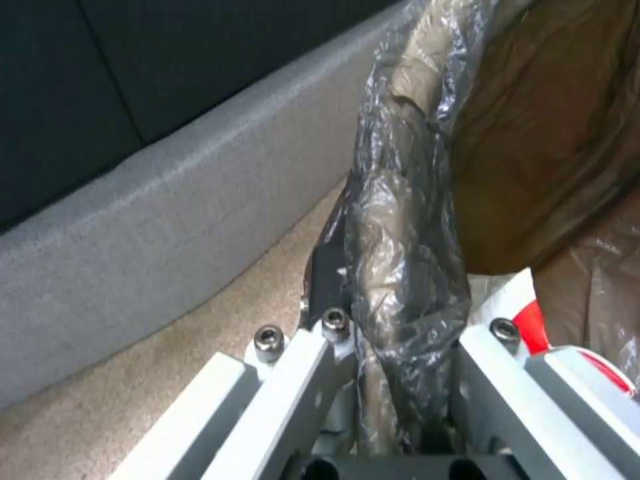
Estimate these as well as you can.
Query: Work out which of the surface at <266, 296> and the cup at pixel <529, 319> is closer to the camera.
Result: the cup at pixel <529, 319>
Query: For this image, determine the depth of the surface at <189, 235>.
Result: 38.1 cm
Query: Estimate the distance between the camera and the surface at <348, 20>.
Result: 42.0 cm
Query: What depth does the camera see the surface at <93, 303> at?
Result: 36.2 cm
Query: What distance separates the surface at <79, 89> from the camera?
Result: 27.9 cm
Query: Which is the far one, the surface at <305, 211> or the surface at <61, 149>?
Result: the surface at <305, 211>
